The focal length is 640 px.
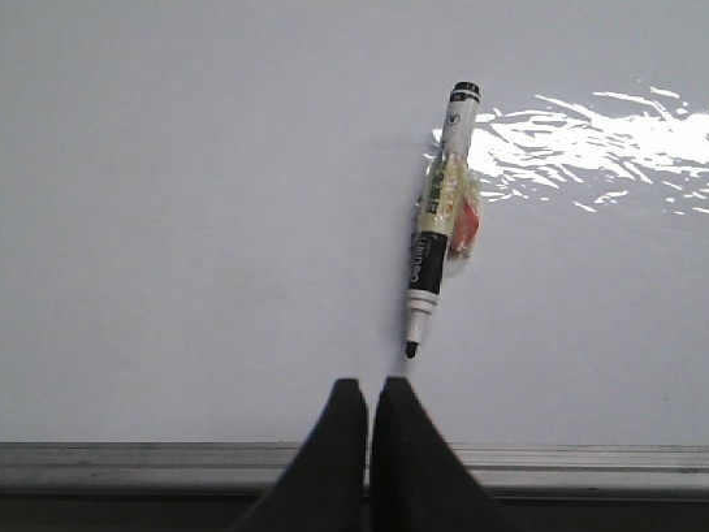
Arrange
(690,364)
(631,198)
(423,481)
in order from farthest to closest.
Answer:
(631,198) → (690,364) → (423,481)

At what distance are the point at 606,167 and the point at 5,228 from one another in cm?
30.3

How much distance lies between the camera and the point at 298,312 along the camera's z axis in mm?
307

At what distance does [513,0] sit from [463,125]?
0.337 ft

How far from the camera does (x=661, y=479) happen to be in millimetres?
274

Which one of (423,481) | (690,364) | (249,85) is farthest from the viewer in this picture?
(249,85)

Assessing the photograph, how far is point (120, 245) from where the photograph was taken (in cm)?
32.0

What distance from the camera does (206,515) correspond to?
0.938ft

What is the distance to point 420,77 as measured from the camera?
34.6cm

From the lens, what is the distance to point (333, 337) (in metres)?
0.302

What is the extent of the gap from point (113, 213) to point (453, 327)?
178 mm

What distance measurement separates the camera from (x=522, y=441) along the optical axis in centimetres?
28.4

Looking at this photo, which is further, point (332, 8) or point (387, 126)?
point (332, 8)

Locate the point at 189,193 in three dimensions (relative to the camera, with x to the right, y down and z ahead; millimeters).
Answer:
(-84, -37, 329)

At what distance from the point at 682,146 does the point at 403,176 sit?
0.471 ft

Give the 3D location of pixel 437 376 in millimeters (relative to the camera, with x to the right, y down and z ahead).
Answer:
(38, 51, 295)

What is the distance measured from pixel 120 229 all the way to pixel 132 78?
0.089 meters

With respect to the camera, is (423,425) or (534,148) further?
(534,148)

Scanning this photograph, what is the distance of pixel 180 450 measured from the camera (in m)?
0.288

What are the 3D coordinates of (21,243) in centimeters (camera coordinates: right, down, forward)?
(-16.3, -1.1, 32.2)

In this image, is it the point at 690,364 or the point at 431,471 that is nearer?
the point at 431,471

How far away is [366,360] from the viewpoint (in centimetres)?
29.9

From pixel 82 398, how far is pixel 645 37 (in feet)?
1.120
